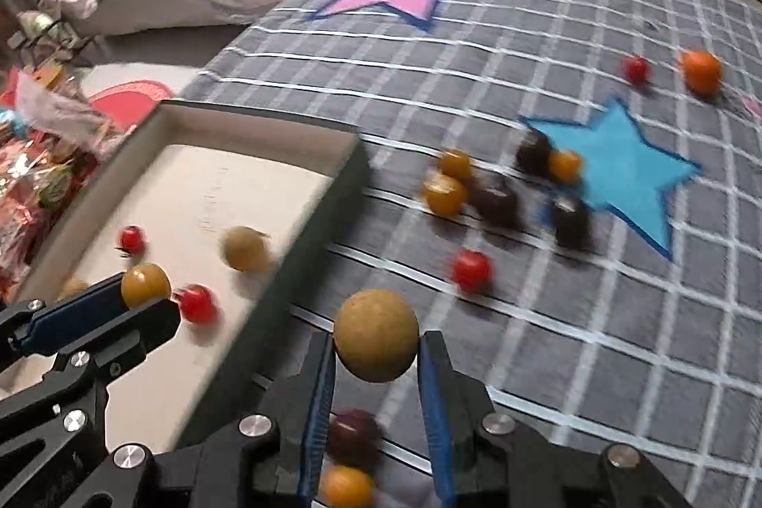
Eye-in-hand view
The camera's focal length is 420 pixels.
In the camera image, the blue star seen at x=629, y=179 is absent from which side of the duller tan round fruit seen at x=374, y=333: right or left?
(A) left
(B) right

(A) left

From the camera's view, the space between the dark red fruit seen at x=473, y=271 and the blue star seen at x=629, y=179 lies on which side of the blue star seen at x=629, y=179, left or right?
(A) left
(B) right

(A) left

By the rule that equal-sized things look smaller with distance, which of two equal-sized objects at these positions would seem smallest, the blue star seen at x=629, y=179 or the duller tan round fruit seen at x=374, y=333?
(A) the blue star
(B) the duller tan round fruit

(A) the blue star

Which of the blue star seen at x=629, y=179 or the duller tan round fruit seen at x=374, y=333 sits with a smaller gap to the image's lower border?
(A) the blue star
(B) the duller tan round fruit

(B) the duller tan round fruit

